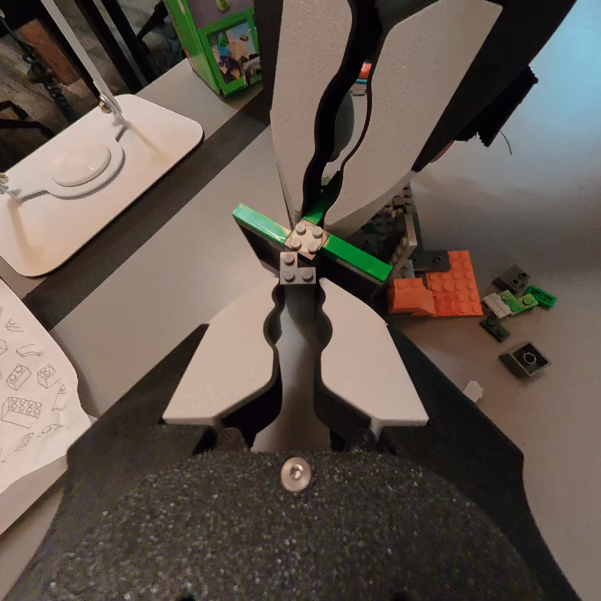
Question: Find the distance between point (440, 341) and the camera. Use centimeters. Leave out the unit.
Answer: 16.8

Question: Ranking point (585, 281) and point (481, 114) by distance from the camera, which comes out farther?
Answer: point (585, 281)

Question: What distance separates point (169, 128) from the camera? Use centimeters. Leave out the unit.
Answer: 28.2

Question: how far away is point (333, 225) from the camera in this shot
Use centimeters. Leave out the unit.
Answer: 11.7

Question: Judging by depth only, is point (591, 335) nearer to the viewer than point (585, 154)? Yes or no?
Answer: yes

